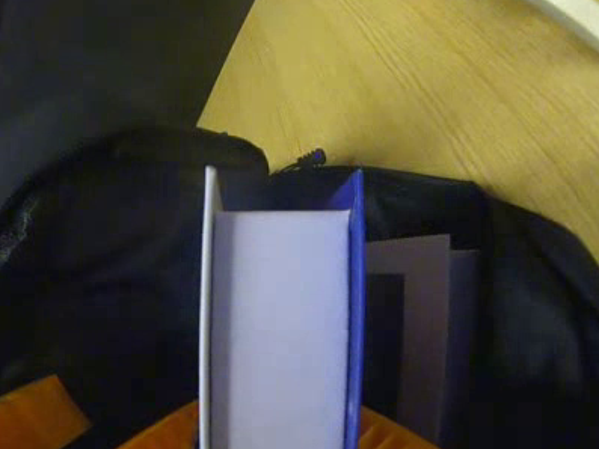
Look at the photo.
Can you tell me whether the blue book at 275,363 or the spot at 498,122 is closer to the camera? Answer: The nearer one is the blue book at 275,363.
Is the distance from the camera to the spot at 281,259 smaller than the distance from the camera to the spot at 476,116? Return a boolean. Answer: True
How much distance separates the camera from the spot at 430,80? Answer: About 273 mm.
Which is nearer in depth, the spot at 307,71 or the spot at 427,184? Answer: The spot at 427,184, by the look of it.
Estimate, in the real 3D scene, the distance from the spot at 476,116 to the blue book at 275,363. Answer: Around 195 mm, point to point.
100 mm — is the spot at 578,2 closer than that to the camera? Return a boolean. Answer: False
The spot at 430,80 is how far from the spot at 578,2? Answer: Around 111 mm.
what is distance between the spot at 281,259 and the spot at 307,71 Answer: The distance is about 333 mm.
